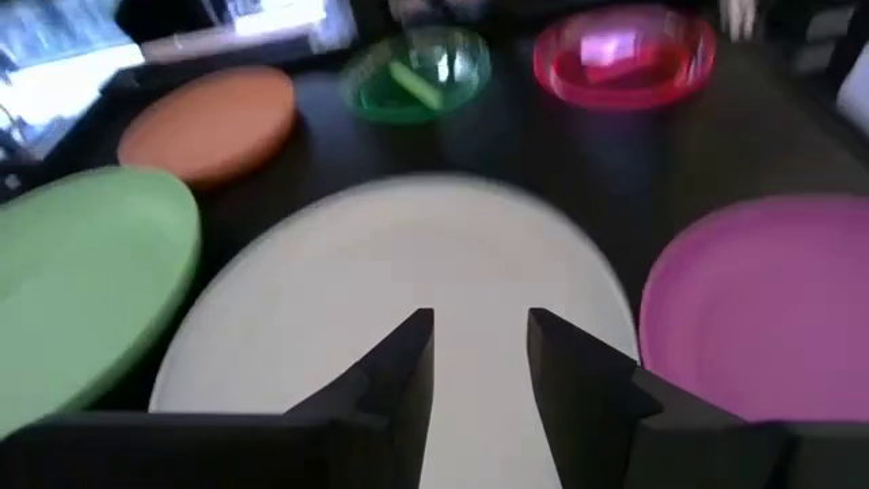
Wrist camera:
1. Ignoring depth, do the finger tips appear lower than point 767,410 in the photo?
no
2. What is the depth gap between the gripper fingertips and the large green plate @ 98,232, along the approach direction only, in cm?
approximately 26.6 centimeters
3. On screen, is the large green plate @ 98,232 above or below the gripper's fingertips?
above
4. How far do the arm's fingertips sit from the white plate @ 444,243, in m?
approximately 0.203 meters
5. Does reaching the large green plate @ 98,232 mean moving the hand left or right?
left
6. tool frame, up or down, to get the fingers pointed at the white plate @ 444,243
down
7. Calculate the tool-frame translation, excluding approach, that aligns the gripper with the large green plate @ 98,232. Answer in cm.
left by 31.0 centimeters, then down by 6.2 centimeters
